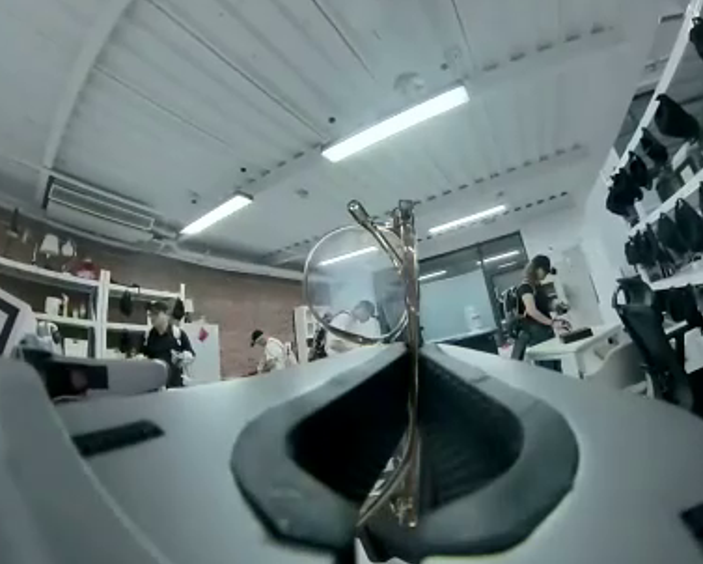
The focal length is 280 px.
From the lens, the spot at pixel (441, 32) is about 4 feet away.
From the spot at pixel (424, 172) to the spot at pixel (194, 299) it is 13 feet.
In the comparison between the spot at pixel (672, 305) and the spot at pixel (198, 49), the closer to the camera is the spot at pixel (672, 305).
The depth of the spot at pixel (314, 142) is 8 feet.
Between the spot at pixel (198, 49) and the spot at pixel (441, 32), the distance is 5 feet.
Seen from the camera, of the spot at pixel (194, 299) and the spot at pixel (424, 172) the further one is the spot at pixel (194, 299).
The spot at pixel (476, 310) lies at roughly 15 feet from the camera.
In the real scene, the spot at pixel (672, 305) and the spot at pixel (314, 142) are separated by 10 feet, point to point.
